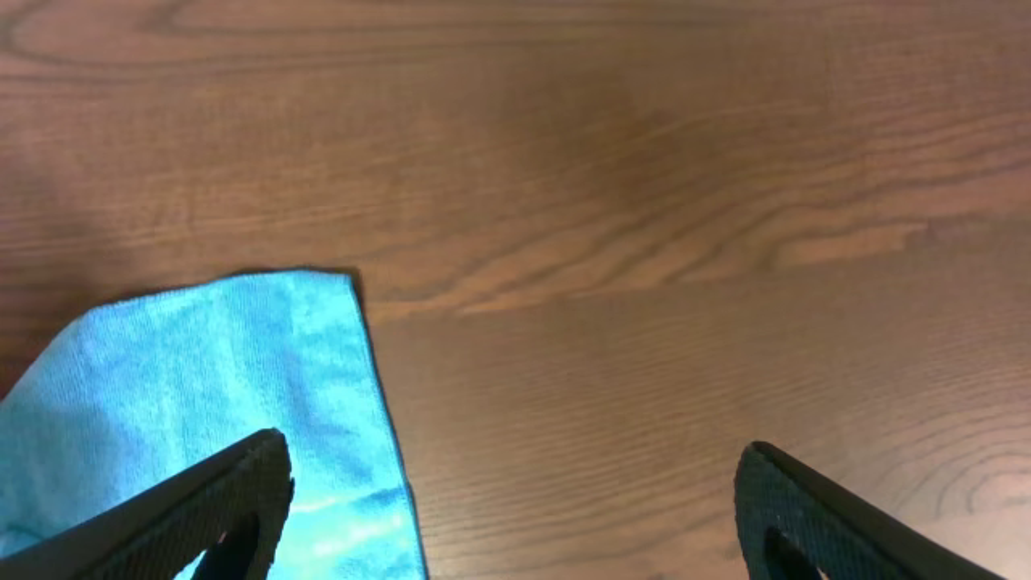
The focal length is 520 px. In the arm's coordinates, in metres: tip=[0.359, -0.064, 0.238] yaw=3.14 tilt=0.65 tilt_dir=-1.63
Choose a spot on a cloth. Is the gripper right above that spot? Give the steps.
Cloth: at (184, 368)
Going straight down, the gripper lands at: (495, 426)
Error right in the picture ≈ -0.199 m
Error up in the picture ≈ 0.035 m
Picture right, in the arm's axes = (cos(yaw), sin(yaw)) = (cos(3.14), sin(3.14)) = (-1.000, 0.002)
Picture up, in the arm's axes = (-sin(yaw), cos(yaw)) = (-0.002, -1.000)
Move = error right × picture right + error up × picture up = -0.199 × (-1.000, 0.002) + 0.035 × (-0.002, -1.000) = (0.199, -0.035) m
New position = tip + move = (0.359, -0.064) + (0.199, -0.035) = (0.558, -0.099) m
Length of the move = √(0.199² + (-0.035)²) = 0.202 m
Lined up (within 0.02 m)? 0.202 ≥ 0.02, so no
